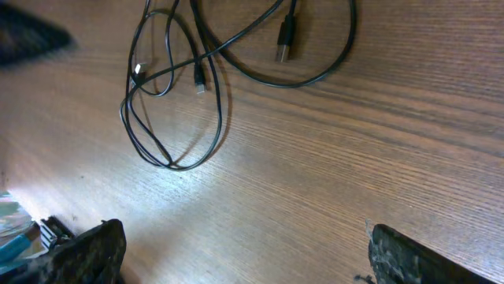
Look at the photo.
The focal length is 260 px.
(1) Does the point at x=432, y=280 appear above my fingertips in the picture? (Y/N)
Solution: N
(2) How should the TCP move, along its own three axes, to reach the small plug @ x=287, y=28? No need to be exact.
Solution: Right 0.03 m, up 0.07 m and forward 0.14 m
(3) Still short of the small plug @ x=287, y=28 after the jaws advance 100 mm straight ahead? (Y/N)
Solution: Y
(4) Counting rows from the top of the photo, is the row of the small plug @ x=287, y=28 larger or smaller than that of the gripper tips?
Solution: Smaller
